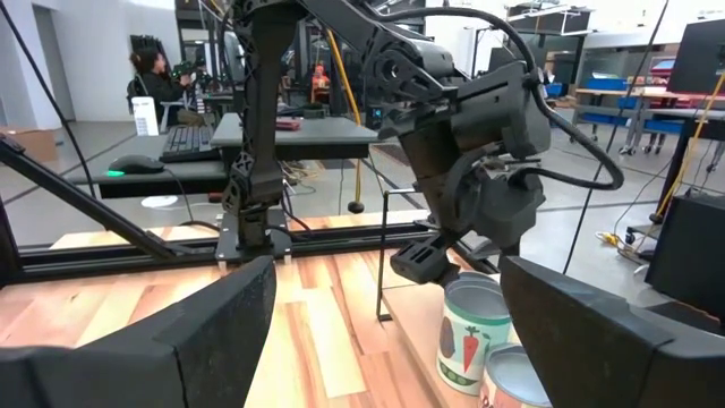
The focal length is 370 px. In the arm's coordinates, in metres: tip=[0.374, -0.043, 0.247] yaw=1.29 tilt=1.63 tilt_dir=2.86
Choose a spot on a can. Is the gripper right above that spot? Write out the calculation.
Can: pixel (477, 317)
Going straight down, the gripper lands: below the image
Gap right in the image ≈ 0.092 m
Gap up in the image ≈ 0.166 m
Image right, in the arm's axes = (cos(yaw), sin(yaw)) = (cos(1.29), sin(1.29)) = (0.277, 0.961)
Image up, in the arm's axes = (-sin(yaw), cos(yaw)) = (-0.961, 0.277)
Move = gap right × image right + gap up × image up = 0.092 × (0.277, 0.961) + 0.166 × (-0.961, 0.277) = (-0.134, 0.134) m
New position = tip + move = (0.374, -0.043) + (-0.134, 0.134) = (0.240, 0.091) m
Length of the move = √((-0.134)² + 0.134²) = 0.190 m
Lined up (within 0.02 m)? 0.190 ≥ 0.02, so no
